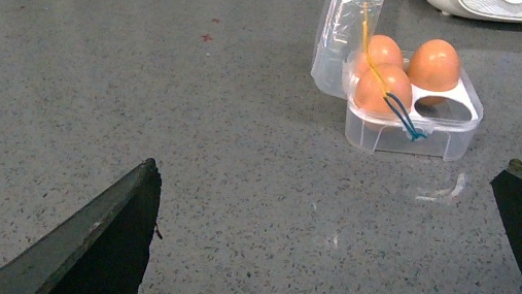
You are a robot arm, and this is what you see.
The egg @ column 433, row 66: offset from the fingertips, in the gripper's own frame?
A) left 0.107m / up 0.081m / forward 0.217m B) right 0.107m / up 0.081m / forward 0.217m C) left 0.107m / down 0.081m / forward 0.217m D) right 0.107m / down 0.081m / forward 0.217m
D) right 0.107m / down 0.081m / forward 0.217m
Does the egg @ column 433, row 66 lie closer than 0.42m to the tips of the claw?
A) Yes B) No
A) Yes
